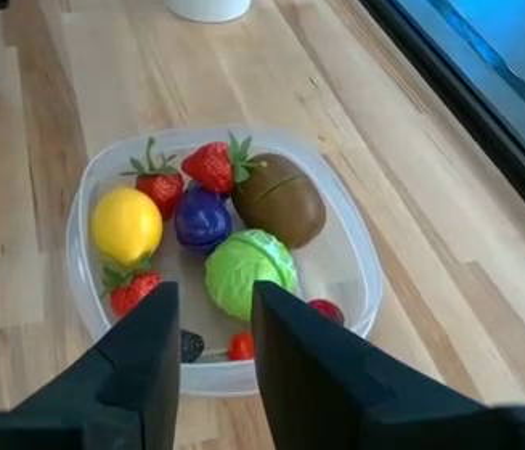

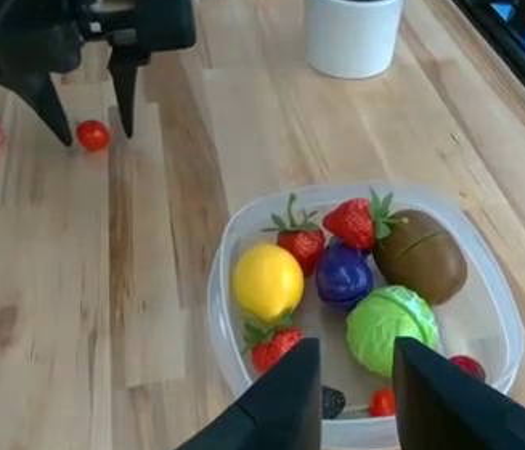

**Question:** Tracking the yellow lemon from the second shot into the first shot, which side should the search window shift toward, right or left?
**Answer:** left

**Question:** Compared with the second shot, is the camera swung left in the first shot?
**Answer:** no

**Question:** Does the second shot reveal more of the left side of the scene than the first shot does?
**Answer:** yes

